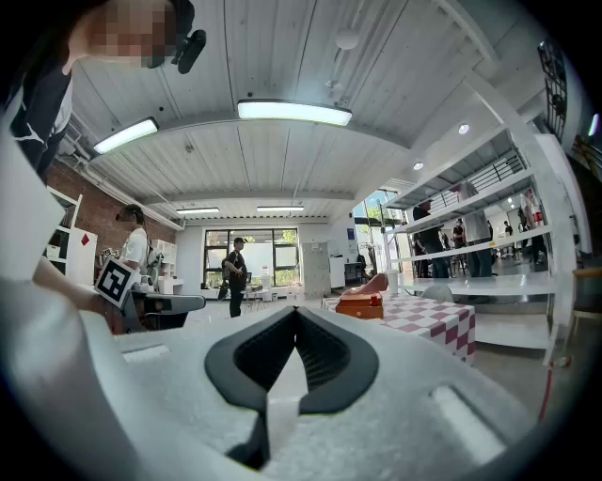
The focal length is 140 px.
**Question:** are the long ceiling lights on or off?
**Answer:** the long ceiling lights are switched on.

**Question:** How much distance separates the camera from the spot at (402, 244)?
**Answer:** roughly 6.29 m

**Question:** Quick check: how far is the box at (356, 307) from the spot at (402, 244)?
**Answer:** roughly 7.52 m

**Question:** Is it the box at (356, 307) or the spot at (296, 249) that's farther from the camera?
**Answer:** the spot at (296, 249)

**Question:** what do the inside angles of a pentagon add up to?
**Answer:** 540 degrees

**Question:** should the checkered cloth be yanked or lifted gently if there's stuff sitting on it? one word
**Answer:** gently

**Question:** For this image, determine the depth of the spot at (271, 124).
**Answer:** roughly 1.41 m

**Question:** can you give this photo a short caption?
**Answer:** gripper's view of a bright workshop

